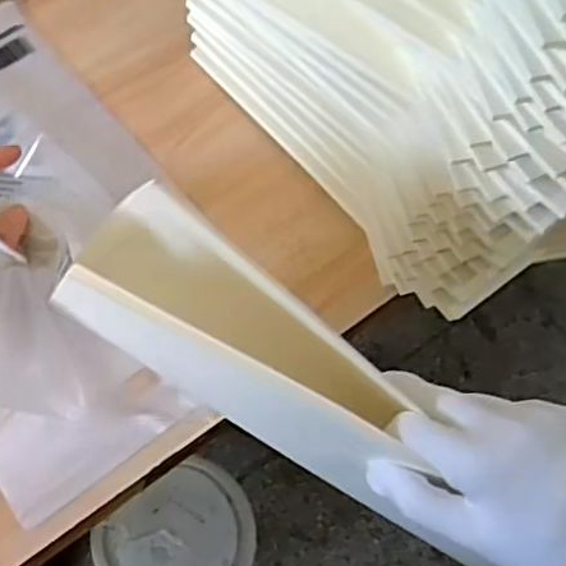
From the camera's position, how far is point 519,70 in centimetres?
42.7

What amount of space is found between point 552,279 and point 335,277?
911mm

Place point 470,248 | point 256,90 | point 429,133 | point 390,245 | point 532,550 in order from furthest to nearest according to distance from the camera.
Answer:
point 256,90, point 390,245, point 470,248, point 429,133, point 532,550

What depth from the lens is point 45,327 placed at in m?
0.44

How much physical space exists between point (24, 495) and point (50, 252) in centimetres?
25.2

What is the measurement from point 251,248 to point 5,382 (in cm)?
27.3

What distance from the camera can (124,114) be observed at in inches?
28.15

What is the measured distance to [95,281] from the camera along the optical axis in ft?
1.14

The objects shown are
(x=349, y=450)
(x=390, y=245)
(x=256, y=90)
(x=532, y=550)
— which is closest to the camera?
(x=532, y=550)

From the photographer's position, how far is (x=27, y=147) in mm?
688

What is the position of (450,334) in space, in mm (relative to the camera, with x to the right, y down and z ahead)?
(320, 101, 1527)

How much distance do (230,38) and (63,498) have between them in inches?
16.69

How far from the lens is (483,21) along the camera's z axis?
44.6 centimetres

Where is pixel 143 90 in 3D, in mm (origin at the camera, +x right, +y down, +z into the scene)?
(-141, -194, 725)

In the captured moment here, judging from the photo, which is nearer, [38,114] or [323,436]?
[323,436]

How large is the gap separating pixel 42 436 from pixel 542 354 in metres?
1.10

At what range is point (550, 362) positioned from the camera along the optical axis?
4.784 ft

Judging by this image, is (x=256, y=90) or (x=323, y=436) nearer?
(x=323, y=436)

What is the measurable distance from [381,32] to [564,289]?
1053 mm

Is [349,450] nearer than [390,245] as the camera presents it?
Yes

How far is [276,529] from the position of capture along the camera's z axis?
4.456ft

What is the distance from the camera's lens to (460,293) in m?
0.63

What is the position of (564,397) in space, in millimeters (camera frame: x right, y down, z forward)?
(504, 211, 1455)
